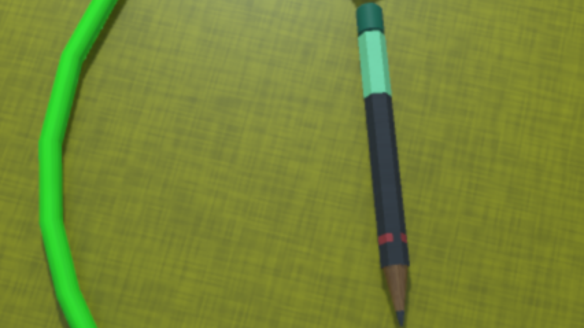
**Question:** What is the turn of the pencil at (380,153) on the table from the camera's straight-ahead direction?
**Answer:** 1 deg.

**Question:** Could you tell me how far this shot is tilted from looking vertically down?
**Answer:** 19 deg.

